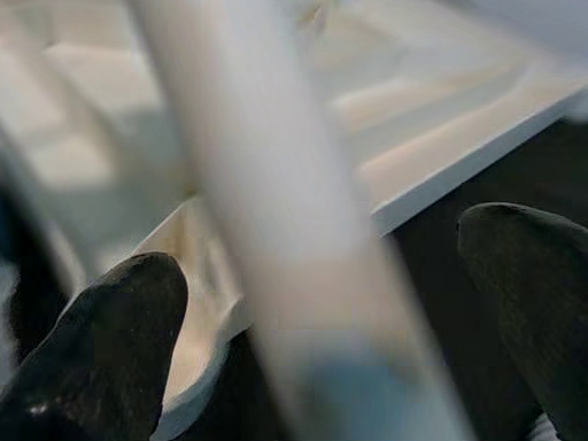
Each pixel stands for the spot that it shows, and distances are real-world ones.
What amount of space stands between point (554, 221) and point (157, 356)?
77mm

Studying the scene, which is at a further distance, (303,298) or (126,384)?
(303,298)

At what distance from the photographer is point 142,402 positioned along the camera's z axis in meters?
0.070

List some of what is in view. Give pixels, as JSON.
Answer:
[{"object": "leg", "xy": [254, 213]}]

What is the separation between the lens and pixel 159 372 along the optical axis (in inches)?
3.05

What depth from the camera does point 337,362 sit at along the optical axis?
3.75 inches

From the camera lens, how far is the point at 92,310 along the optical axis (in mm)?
72

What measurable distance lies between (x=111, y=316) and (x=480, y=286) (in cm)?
6.7

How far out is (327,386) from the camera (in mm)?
95

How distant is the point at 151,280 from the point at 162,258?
1.0cm

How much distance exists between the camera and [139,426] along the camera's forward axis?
68 mm

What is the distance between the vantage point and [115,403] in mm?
65

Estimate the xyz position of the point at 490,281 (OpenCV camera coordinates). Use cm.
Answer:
(3.6, 1.1, 8.8)

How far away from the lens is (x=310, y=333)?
0.095 metres

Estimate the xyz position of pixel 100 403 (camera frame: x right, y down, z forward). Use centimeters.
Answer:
(-2.6, 2.4, 6.3)

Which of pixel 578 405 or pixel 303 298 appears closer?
pixel 578 405

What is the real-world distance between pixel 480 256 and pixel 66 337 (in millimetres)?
74
